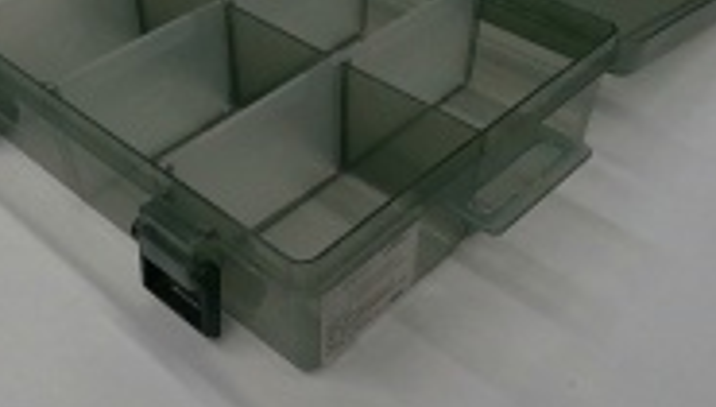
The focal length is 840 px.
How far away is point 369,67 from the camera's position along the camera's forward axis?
247 millimetres

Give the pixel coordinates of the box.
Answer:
(253, 94)

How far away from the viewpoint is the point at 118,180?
22.2cm

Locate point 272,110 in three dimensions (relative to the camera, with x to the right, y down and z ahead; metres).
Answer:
(-0.022, -0.024, 0.221)

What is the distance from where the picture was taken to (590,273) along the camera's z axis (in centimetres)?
23.2

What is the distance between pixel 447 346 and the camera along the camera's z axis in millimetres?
213

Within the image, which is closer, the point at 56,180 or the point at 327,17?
the point at 56,180

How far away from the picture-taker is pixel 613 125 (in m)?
0.28

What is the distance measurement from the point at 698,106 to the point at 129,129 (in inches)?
7.25

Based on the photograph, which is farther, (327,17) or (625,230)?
(327,17)

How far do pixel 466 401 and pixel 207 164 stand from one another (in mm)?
86

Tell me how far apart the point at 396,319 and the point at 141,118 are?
0.328 feet

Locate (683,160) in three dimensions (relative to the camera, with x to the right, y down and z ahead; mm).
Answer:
(99, -13, 267)

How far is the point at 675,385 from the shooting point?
0.20m

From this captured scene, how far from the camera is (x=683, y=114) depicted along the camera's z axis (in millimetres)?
285

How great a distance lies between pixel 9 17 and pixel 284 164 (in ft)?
0.33

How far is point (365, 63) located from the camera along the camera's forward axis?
245 millimetres

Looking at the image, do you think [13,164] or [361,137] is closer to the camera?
[361,137]
